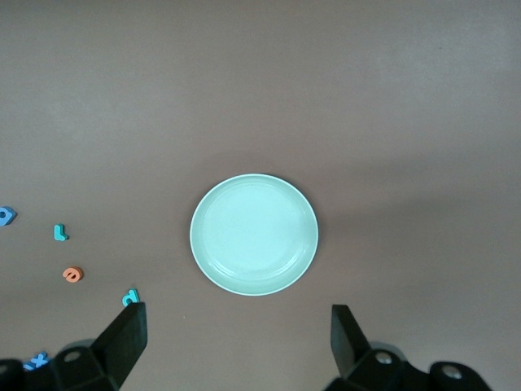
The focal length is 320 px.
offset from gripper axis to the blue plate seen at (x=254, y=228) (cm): right: 0.1; down: 3.1
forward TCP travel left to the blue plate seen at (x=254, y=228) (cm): 34.1
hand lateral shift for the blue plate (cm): right: 0.1
